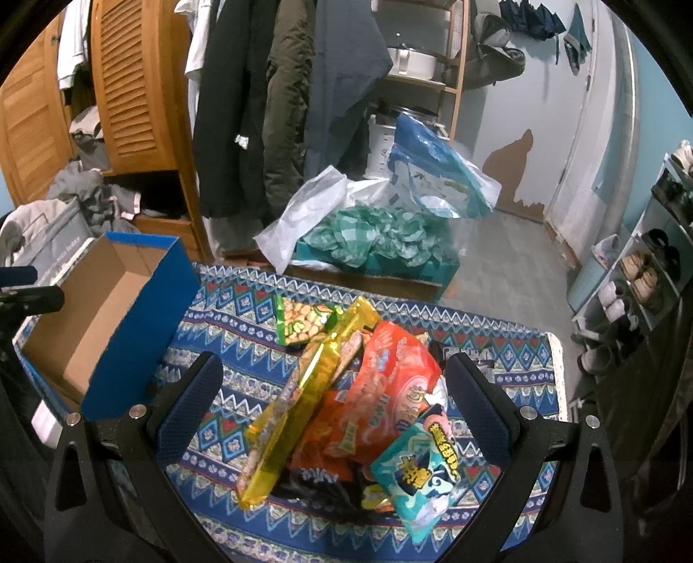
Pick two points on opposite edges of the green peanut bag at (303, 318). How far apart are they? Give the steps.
True span ~ 5.3 cm
Endpoints: (299, 343), (306, 303)
Apparent span = sqrt((306 - 299)**2 + (343 - 303)**2) = 41 px
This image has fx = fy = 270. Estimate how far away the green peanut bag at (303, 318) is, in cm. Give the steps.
Depth = focal length * true span / apparent span = 270 * 5.3 / 41 = 34.9 cm
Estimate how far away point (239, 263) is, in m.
0.873
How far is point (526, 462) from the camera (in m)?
0.043
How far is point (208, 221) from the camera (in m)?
0.751
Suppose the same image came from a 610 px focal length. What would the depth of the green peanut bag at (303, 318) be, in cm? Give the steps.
Depth = focal length * true span / apparent span = 610 * 5.3 / 41 = 78.9 cm
